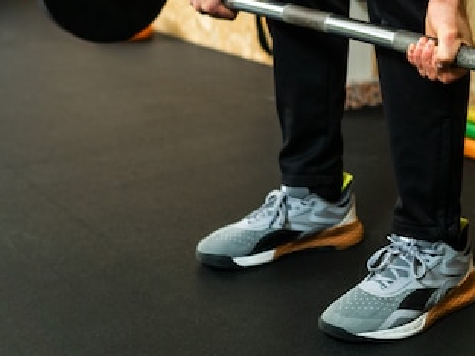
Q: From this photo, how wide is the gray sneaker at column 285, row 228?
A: 0.12 metres
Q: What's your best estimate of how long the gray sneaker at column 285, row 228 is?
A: 0.32 metres
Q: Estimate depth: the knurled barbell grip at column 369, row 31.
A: 2.64 metres
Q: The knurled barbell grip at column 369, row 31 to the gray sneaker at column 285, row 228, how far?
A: 0.57 metres
